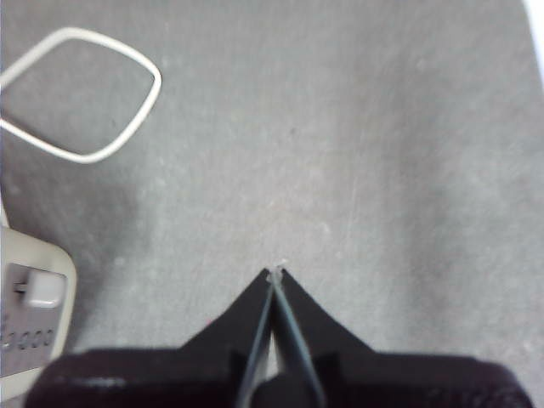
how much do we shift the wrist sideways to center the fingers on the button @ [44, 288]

Something like 0.179 m to the left.

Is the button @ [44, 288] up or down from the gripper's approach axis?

Move down.

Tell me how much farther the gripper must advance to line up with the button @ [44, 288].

About 0.146 m, forward only.

